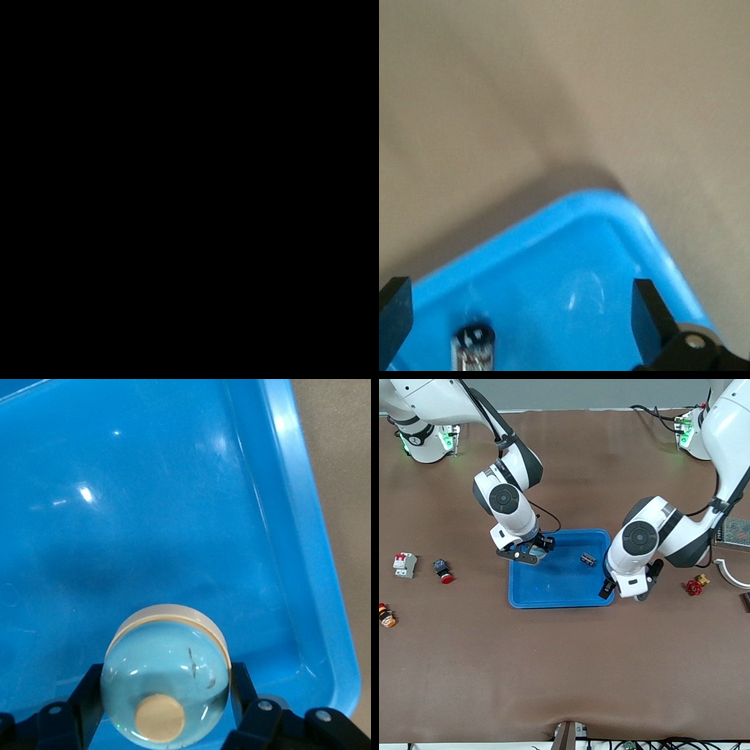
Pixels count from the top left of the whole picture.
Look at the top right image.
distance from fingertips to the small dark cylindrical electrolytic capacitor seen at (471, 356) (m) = 0.116
